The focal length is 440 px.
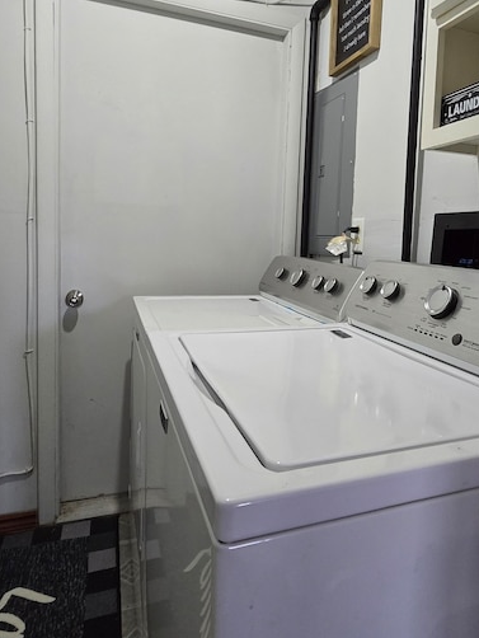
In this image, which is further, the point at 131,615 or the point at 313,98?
the point at 313,98

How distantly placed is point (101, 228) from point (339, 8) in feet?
4.69

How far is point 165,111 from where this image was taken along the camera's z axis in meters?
1.94

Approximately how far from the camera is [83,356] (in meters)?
2.04

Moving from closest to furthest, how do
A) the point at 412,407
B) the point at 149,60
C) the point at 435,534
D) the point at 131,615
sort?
the point at 435,534
the point at 412,407
the point at 131,615
the point at 149,60

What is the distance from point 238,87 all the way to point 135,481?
171 cm

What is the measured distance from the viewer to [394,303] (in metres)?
1.07

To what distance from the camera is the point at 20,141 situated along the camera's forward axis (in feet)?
5.81

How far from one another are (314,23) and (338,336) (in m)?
1.71

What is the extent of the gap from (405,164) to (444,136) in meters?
0.48

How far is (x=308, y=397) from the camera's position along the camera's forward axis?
67cm

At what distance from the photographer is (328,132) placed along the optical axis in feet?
6.37

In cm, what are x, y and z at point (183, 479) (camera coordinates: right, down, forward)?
(-7, 20, 62)

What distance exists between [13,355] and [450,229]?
1.74 m

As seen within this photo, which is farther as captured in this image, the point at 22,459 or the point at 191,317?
the point at 22,459

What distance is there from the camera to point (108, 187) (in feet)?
6.37

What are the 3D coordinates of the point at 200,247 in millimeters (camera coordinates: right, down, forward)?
(-178, -357, 2104)

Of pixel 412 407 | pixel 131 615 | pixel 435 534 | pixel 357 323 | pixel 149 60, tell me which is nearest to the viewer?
pixel 435 534

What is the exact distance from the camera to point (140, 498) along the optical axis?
4.08ft

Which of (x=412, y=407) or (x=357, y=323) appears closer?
(x=412, y=407)

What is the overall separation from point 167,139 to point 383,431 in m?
1.78

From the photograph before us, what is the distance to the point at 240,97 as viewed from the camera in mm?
2018

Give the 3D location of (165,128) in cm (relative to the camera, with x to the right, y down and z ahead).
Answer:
(-33, -87, 196)
